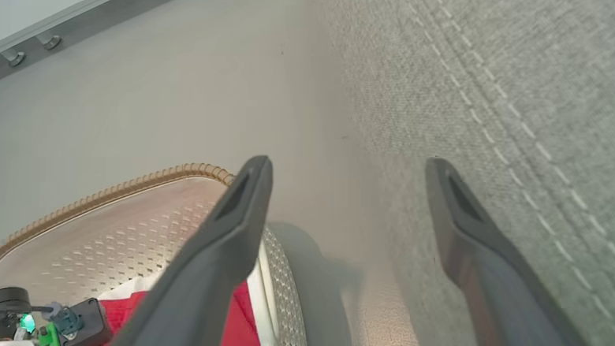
If I'm looking through this camera, how far away is the basket at (x=145, y=225)?
[a] 58.1 centimeters [b] 41.4 centimeters [c] 29.6 centimeters [d] 81.3 centimeters

[b]

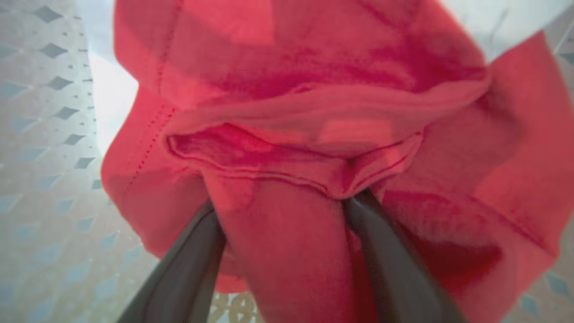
If I'm looking through this camera, how far away is the spot at pixel (x=65, y=11)?
[a] 15.1 centimeters [b] 32.8 centimeters [c] 7.0 centimeters

[c]

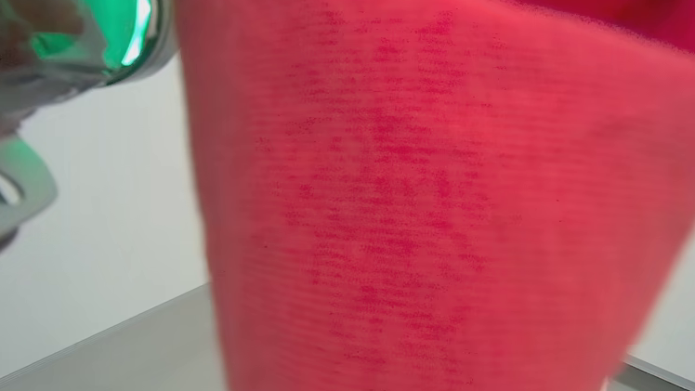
If I'm looking through this camera, how far away is the spot at pixel (x=81, y=226)?
[a] 303.8 centimeters [b] 145.8 centimeters [c] 70.0 centimeters

[c]

